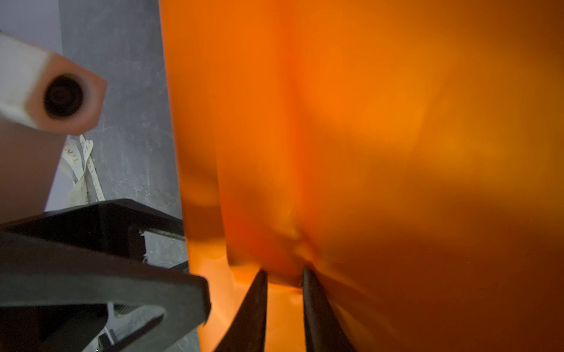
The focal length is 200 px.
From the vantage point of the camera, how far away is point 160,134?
0.17 meters

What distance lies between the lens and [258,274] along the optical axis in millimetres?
88

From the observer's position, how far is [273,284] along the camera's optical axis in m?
0.10

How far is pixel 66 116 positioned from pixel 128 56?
0.14 m

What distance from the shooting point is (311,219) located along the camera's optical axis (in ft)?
0.29

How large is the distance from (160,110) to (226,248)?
12.9cm

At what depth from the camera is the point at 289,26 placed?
73mm

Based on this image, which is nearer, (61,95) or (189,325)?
(189,325)

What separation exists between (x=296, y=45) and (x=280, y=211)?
65mm

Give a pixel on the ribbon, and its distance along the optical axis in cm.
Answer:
[81, 170], 35.2 cm

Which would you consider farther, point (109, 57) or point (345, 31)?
point (109, 57)

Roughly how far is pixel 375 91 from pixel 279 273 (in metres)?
0.09

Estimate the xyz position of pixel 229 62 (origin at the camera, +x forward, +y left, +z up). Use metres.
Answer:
(0.084, 0.024, 0.043)

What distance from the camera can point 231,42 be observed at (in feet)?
0.27

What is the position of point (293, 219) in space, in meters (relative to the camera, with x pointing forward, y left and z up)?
(0.092, -0.004, -0.022)

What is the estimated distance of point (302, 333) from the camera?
0.319ft

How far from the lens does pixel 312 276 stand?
0.285ft
